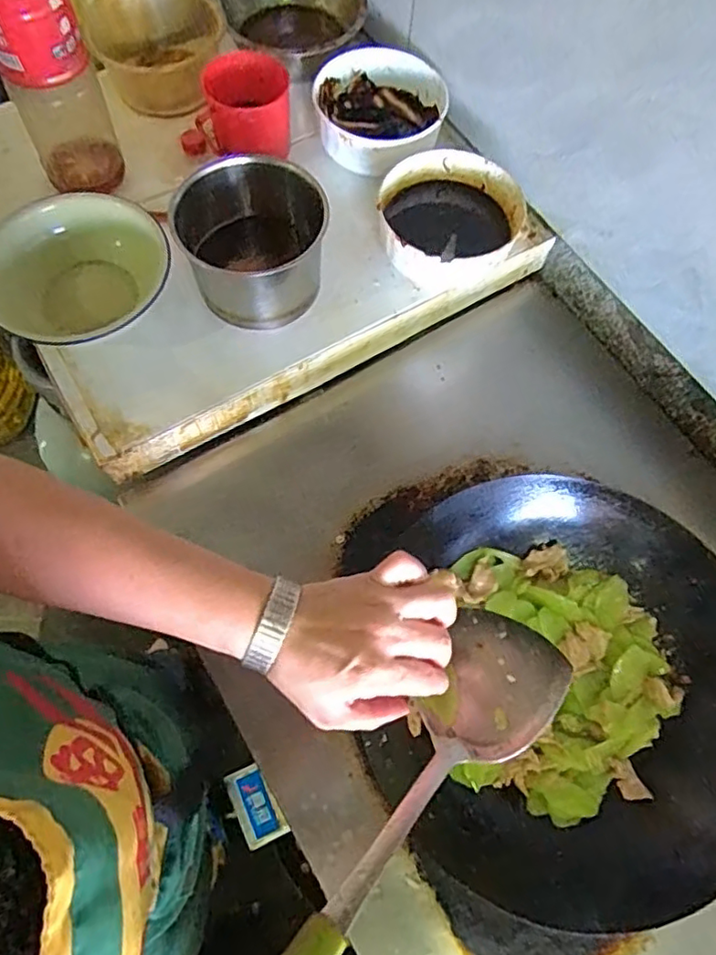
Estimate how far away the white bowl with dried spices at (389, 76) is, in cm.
79.2
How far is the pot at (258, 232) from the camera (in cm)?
68.1
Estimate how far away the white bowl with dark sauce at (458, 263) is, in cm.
73.5
